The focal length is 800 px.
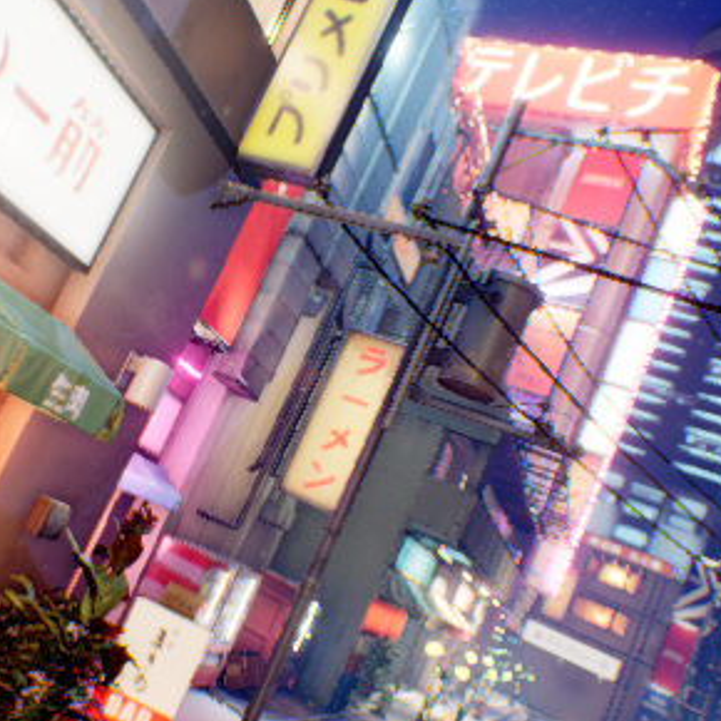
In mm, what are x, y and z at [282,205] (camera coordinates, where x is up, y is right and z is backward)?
(1354, -717, -6961)

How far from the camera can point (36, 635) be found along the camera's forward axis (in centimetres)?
604

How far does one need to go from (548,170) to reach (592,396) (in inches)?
467

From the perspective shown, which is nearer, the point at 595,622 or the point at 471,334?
the point at 471,334

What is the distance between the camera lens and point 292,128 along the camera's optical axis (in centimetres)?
726

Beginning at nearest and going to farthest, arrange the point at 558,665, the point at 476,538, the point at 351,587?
the point at 351,587 < the point at 476,538 < the point at 558,665

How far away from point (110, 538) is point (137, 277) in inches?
261

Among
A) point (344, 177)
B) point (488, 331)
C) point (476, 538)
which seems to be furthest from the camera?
point (476, 538)

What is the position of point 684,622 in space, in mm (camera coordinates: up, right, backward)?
(-17978, 21299, -60402)

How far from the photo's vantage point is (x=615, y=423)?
1610 inches

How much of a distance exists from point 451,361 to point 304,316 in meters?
3.97

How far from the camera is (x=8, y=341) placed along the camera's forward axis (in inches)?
170

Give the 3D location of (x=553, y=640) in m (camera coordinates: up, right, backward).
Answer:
(-19.65, 12.82, -59.91)

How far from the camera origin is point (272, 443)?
14.4m

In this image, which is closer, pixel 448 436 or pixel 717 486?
pixel 448 436

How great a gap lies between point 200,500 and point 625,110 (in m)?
38.2

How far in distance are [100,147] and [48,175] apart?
0.57 metres

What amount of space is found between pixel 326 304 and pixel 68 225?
9.42 meters

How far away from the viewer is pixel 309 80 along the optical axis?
24.3ft

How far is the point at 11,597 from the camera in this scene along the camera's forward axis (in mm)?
6172

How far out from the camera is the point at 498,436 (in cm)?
1814

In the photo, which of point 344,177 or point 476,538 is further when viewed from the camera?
point 476,538

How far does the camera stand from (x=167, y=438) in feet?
39.4
